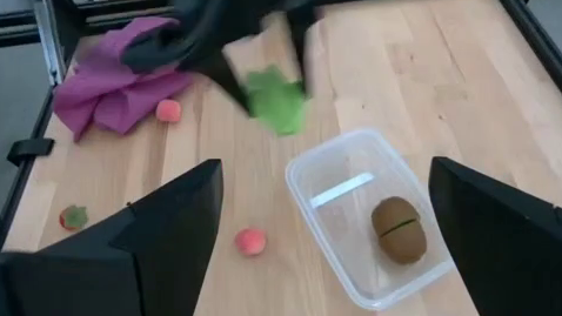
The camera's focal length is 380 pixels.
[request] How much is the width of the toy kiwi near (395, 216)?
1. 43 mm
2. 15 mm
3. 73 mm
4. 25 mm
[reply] 1
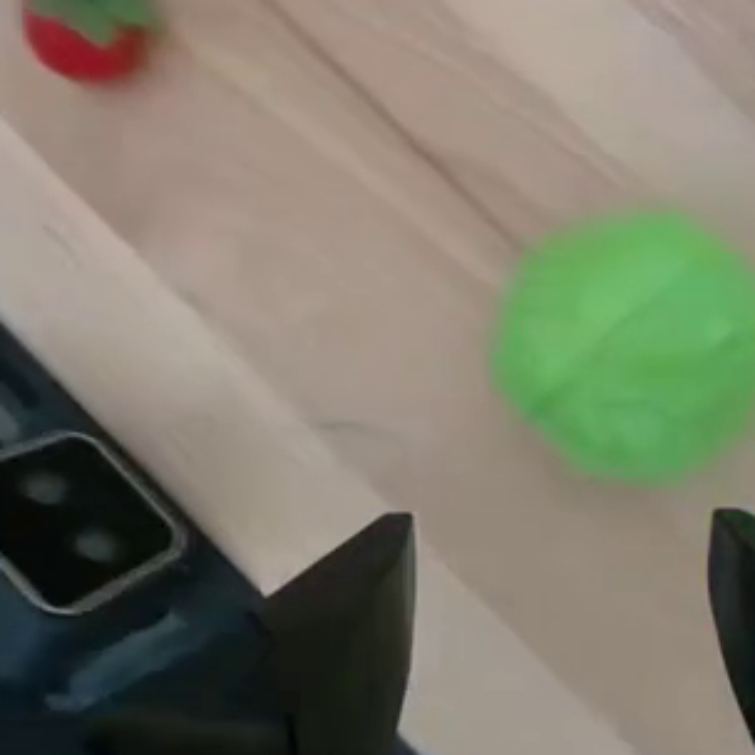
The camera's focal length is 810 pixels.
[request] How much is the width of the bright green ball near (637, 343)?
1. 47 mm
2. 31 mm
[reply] 1
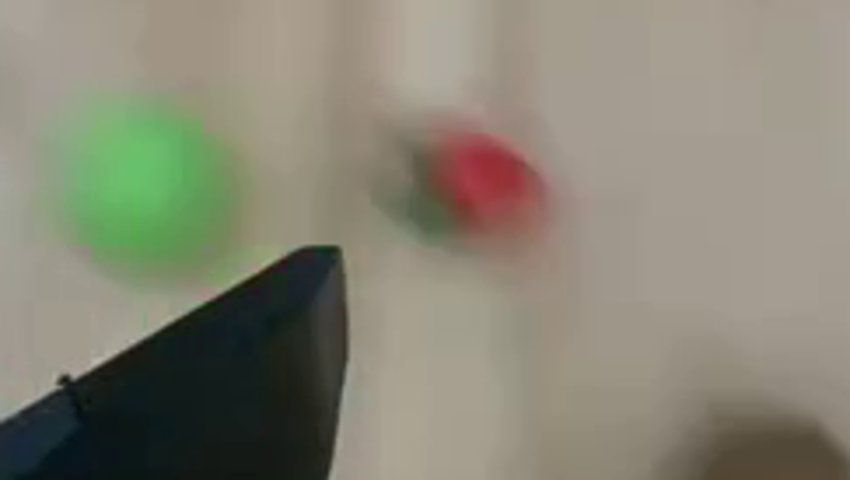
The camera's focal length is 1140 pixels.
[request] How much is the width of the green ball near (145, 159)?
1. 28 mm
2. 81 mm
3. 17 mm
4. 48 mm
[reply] 4
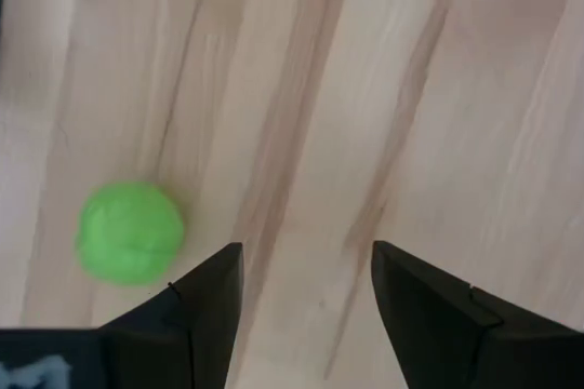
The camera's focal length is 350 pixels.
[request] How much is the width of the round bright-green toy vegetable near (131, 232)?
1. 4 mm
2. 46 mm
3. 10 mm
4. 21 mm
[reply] 2
